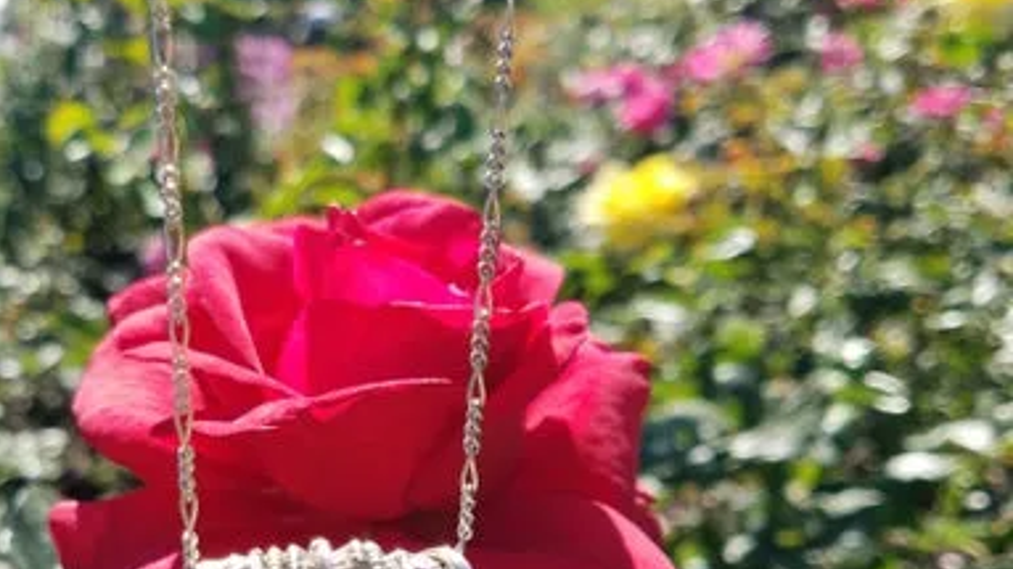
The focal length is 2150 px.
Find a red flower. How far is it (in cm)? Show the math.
Pixel: (382, 440)
Edges: (91, 366), (651, 520)
Size in the image = √((651 − 91)² + (520 − 366)²) = 581 px
Real size ≈ 9.2 cm
Depth = focal length × real size / size in the image = 2150 × 9.2 / 581 = 34.0 cm
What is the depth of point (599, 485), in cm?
34.8
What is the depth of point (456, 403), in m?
0.33
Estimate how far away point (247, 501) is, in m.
0.34
